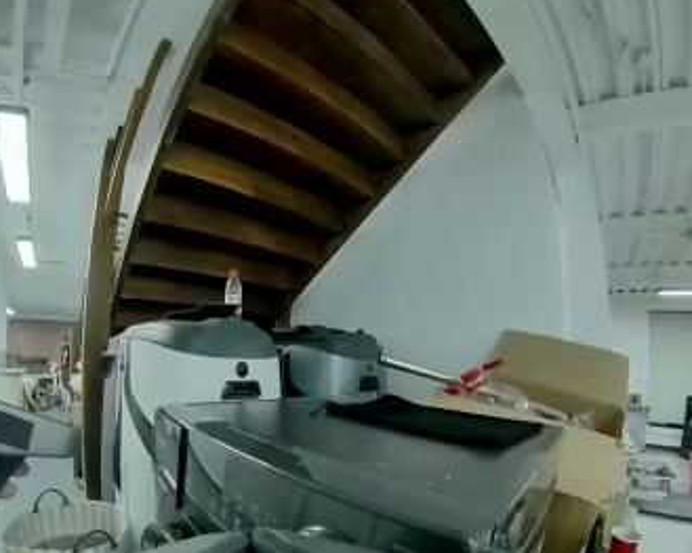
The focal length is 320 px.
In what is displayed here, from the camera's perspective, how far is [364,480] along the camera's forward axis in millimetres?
232

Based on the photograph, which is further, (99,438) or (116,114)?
(116,114)

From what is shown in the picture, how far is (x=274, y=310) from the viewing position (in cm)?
237.3

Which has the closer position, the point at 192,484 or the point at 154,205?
the point at 192,484

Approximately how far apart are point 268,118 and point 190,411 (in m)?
1.352

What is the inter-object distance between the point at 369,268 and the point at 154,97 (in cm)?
147.4

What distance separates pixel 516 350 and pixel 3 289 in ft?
15.769

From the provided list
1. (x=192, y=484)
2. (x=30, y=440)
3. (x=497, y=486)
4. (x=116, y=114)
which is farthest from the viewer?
(x=116, y=114)

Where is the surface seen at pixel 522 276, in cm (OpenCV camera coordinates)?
(81.9, -3.1, 150.3)

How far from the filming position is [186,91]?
1105mm

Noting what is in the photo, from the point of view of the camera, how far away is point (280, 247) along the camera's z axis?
1.936 meters

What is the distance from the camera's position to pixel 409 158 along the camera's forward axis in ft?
6.185

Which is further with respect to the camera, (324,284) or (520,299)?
(324,284)

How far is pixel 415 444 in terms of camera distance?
0.376m

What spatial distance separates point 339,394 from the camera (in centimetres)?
134.9

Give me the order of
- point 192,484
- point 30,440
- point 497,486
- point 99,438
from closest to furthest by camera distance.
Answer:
point 30,440, point 497,486, point 192,484, point 99,438

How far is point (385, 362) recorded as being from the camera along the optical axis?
1049mm

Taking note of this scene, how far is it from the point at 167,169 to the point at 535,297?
1.697m

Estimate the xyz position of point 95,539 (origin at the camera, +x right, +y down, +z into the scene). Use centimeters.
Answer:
(-66.3, 69.6, 48.7)

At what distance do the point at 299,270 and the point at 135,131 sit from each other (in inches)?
52.14

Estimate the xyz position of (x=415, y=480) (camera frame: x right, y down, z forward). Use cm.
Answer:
(6.8, 16.7, 24.0)

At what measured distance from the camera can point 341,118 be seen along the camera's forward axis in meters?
1.557

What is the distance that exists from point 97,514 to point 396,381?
57.37 inches
